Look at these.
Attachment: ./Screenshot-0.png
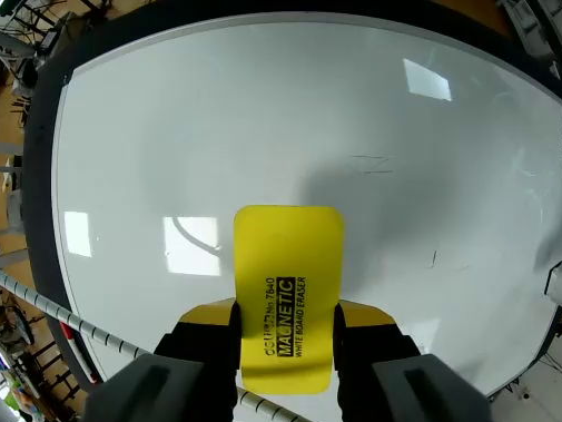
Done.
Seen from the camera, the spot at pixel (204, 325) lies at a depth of 3.1 inches.
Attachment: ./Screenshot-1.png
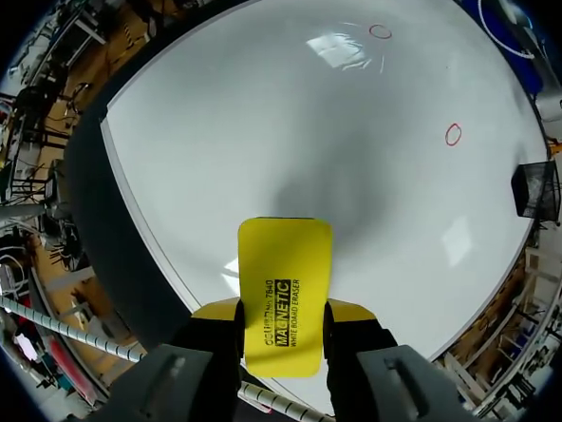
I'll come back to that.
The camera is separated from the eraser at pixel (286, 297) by 3.6 inches.
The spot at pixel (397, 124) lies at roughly 6.4 inches from the camera.
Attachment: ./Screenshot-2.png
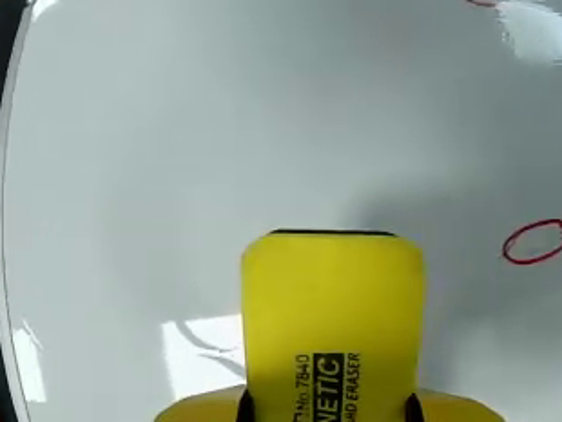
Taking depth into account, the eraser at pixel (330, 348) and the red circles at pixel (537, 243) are 5.4 inches apart.
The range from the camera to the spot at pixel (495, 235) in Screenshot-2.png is 6.6 inches.
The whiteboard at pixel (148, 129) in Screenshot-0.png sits 7.4 inches from the camera.
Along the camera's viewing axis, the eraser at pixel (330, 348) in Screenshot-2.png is 3.8 inches out.
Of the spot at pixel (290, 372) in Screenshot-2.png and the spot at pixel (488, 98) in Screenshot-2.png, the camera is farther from the spot at pixel (488, 98) in Screenshot-2.png.
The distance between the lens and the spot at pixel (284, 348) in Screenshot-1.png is 3.6 inches.
